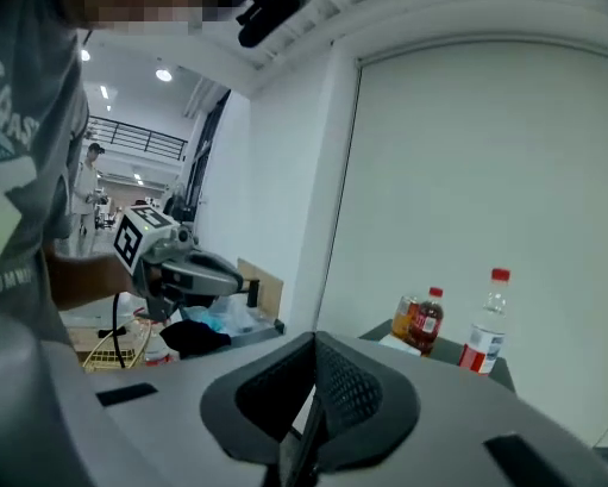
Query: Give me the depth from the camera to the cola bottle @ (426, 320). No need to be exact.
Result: Roughly 30 cm.
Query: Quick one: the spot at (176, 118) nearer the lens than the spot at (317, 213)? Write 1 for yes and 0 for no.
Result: 0
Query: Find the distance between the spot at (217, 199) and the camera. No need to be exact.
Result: Roughly 182 cm.
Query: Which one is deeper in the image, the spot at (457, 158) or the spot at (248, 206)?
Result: The spot at (248, 206).
